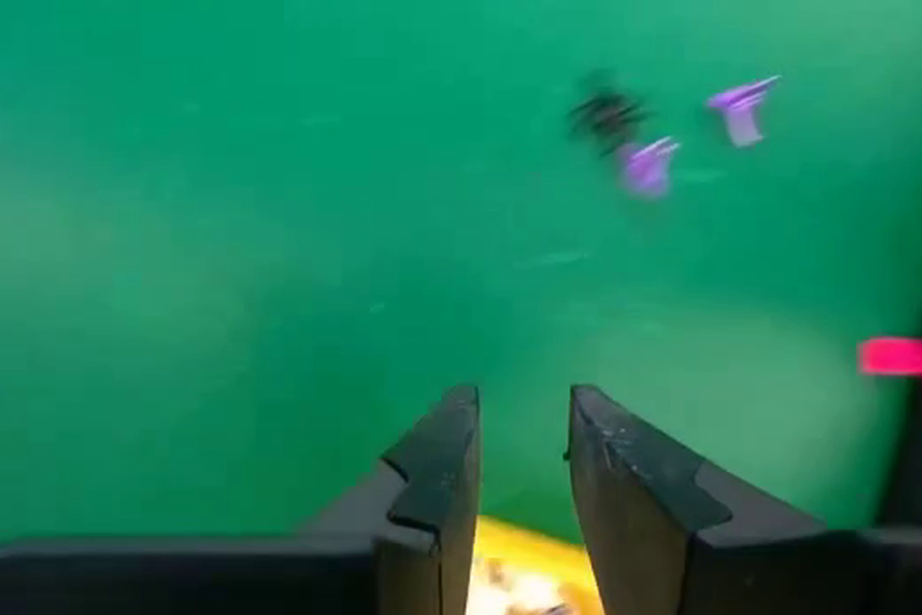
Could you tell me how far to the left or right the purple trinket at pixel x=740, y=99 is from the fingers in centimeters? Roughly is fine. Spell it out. nine centimetres to the right
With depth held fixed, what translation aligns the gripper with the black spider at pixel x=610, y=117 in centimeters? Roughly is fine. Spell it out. four centimetres to the right, five centimetres up
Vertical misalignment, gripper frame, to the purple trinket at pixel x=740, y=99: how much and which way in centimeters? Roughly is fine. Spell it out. six centimetres up
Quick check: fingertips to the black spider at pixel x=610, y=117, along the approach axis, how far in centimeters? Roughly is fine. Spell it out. fourteen centimetres
